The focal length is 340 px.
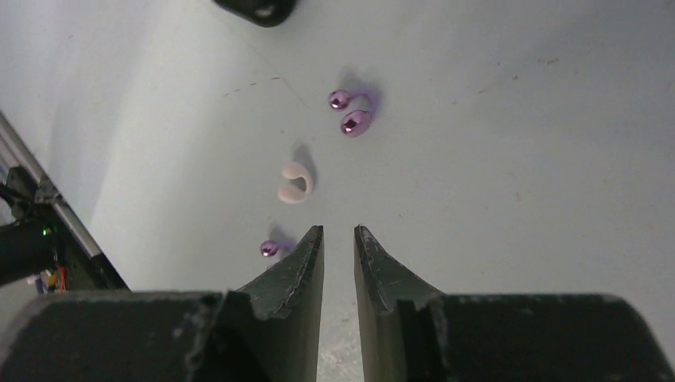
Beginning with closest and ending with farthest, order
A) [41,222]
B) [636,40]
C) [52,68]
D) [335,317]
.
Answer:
[636,40], [335,317], [52,68], [41,222]

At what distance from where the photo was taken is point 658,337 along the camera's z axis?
0.534 ft

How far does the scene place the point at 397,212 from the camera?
209 mm

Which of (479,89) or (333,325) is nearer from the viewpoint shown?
(479,89)

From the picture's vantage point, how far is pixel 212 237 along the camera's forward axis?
0.292m

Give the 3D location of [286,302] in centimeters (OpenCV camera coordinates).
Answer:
(-1.1, 2.2, 6.7)

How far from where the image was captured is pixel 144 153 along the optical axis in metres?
0.307

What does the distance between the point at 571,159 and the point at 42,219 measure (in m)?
0.531

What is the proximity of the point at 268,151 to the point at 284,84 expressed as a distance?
4.8 centimetres

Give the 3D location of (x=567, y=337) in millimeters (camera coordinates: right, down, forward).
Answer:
(21, 14, 32)

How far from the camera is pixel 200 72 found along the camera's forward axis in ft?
0.831

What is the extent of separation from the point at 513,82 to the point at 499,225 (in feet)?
0.242

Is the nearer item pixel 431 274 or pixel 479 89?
pixel 479 89

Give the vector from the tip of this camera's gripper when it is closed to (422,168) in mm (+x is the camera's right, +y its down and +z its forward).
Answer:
(47, -31, 46)

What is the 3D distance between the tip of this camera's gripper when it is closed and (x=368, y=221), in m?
0.072

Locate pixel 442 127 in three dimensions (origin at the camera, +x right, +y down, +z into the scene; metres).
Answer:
(0.055, -0.035, 0.185)

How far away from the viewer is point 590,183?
0.526 feet

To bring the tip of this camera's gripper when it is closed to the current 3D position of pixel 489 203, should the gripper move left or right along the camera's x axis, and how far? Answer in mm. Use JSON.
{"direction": "right", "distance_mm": 80}

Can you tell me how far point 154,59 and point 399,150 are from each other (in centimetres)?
21.5

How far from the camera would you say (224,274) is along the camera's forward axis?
0.977 ft

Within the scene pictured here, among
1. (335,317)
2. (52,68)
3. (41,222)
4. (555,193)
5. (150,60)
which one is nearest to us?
(555,193)

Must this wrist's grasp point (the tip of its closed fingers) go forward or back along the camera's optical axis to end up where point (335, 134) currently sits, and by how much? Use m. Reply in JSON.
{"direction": "forward", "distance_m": 0.066}

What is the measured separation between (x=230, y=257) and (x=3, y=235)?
290mm

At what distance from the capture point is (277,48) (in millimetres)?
219

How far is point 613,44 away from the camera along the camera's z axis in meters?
0.145

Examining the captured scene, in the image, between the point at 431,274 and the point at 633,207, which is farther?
the point at 431,274

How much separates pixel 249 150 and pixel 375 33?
0.120 metres
